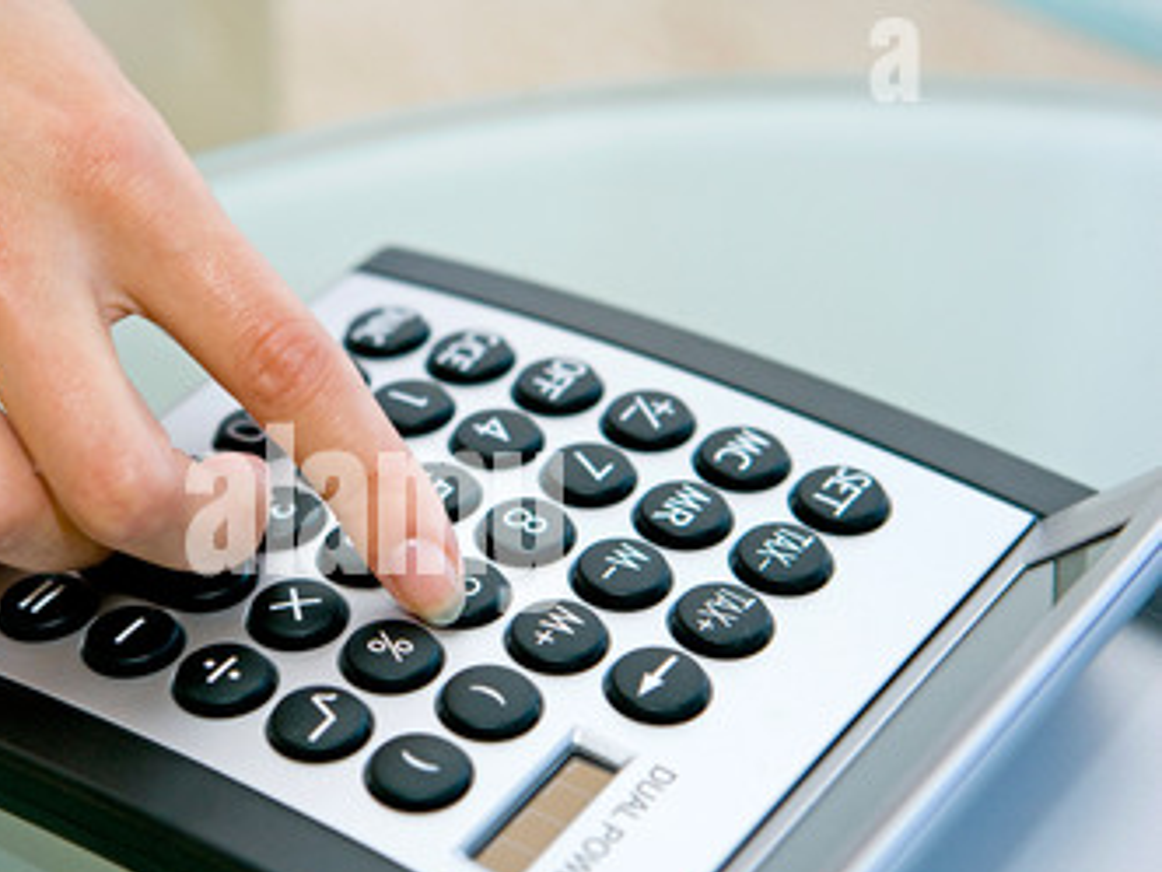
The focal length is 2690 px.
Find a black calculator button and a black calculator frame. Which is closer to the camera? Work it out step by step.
Black calculator button: at (176, 583), depth ≈ 40.5 cm
Black calculator frame: at (292, 849), depth ≈ 36.5 cm
Comparison: 36.5 < 40.5
Closer to the camera: black calculator frame
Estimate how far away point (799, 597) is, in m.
0.398
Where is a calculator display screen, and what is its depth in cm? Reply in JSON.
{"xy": [922, 723], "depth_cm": 37.1}
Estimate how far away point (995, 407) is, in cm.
46.5
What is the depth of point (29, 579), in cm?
41.1
